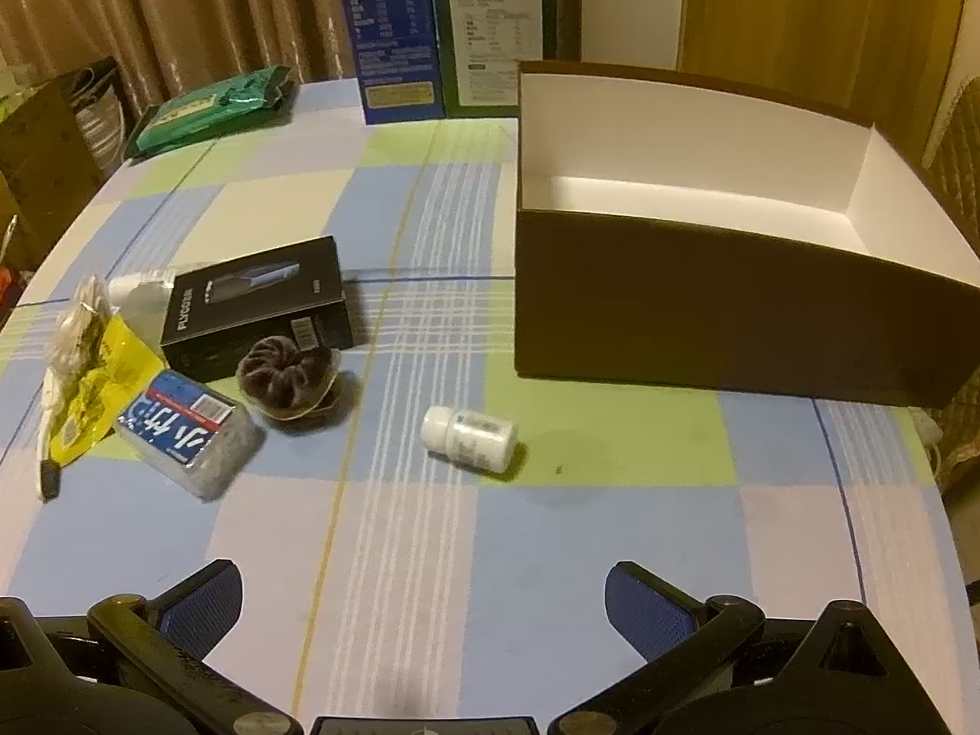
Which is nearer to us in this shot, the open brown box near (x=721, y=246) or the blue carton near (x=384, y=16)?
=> It looks like the open brown box is nearer.
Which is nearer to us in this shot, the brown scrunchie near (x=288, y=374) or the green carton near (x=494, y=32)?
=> It looks like the brown scrunchie is nearer.
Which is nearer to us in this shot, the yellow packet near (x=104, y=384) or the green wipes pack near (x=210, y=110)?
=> It looks like the yellow packet is nearer.
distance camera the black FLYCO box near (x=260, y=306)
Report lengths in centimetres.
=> Its depth is about 33.8 cm.
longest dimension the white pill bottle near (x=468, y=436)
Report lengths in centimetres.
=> It's about 5.3 cm long.
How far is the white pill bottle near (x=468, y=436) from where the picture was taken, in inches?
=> 11.6 in from the camera.
